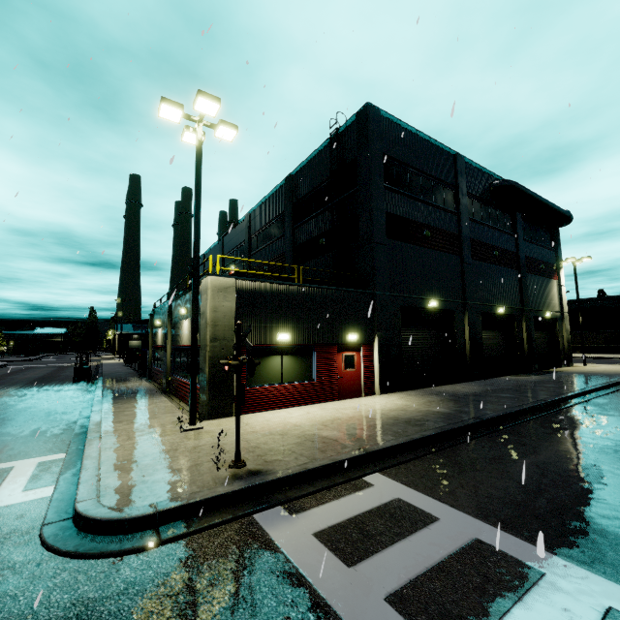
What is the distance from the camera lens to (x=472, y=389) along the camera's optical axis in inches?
621

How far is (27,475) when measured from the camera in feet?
22.2

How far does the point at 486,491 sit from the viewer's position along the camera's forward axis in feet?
18.8

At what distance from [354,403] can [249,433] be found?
536cm

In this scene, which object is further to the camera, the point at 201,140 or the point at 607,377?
the point at 607,377

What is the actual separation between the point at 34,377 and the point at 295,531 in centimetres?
3435

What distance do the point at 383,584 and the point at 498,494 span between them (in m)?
3.29

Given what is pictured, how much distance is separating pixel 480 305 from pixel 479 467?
1640 cm

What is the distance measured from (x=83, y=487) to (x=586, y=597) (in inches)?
288

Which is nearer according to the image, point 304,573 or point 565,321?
point 304,573

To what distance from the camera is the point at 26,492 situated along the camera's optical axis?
5957mm

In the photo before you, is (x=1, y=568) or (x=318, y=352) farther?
(x=318, y=352)

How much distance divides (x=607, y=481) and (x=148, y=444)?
10105 mm

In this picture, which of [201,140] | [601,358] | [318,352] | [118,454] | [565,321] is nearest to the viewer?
[118,454]

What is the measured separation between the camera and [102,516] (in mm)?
4551

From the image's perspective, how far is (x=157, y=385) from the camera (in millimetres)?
20281

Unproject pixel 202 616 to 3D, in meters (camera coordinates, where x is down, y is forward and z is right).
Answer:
(3.16, 3.19, -1.10)

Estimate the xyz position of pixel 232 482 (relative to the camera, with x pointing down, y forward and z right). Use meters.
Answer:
(3.12, 5.59, -1.41)

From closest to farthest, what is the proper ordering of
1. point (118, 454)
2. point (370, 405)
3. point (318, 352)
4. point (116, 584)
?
1. point (116, 584)
2. point (118, 454)
3. point (370, 405)
4. point (318, 352)

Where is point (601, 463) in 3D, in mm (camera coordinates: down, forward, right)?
(3436, 6938, 6515)

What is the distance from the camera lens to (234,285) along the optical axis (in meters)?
11.2

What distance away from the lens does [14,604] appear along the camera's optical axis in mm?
3371

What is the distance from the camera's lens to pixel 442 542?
4297 mm
